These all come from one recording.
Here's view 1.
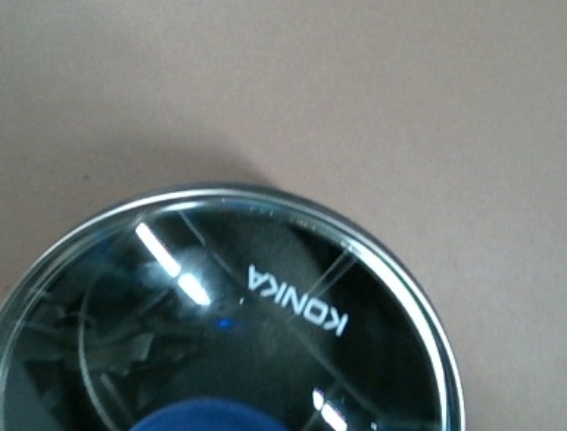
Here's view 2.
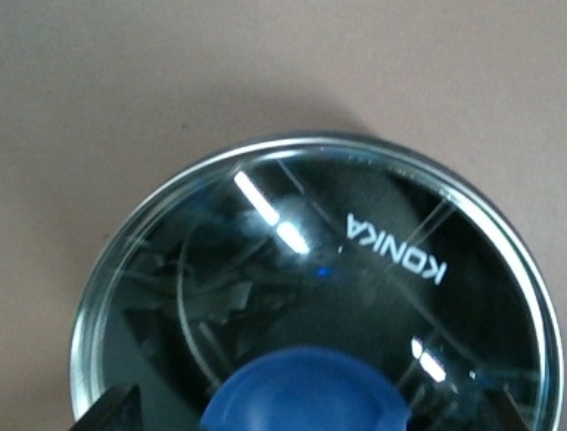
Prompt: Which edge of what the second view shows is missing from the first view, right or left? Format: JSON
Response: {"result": "left"}

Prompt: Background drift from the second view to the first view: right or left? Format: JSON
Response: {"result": "left"}

